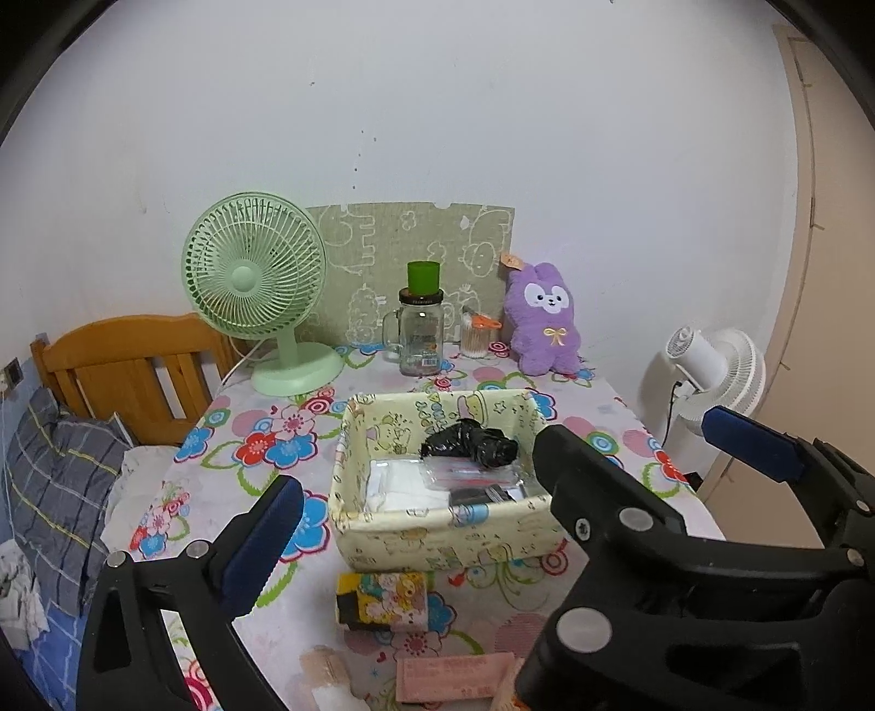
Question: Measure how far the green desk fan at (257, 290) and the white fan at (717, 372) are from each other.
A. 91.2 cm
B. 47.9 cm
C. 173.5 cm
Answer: A

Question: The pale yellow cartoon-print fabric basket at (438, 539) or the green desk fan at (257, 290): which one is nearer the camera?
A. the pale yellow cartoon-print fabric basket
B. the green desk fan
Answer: A

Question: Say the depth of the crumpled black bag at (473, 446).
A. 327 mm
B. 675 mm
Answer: A

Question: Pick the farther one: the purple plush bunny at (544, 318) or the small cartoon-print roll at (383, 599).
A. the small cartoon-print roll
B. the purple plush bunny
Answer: B

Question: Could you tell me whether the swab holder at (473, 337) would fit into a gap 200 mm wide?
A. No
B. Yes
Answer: B

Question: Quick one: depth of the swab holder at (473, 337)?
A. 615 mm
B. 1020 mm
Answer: A

